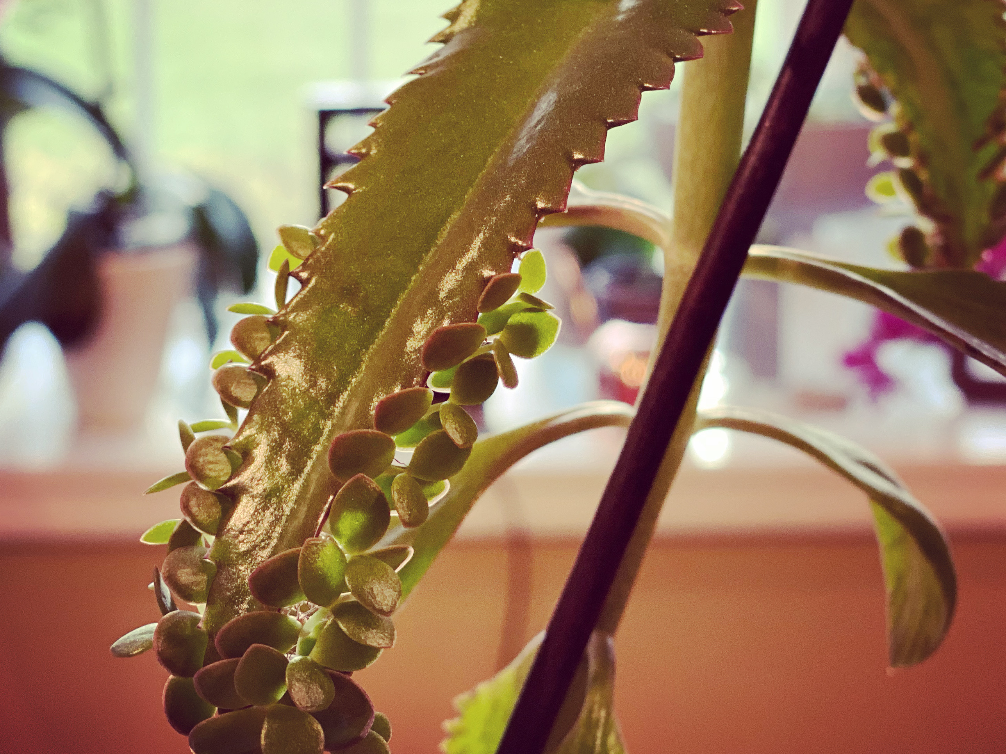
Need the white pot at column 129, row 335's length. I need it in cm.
11.6

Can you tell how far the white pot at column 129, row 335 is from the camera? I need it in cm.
102.1

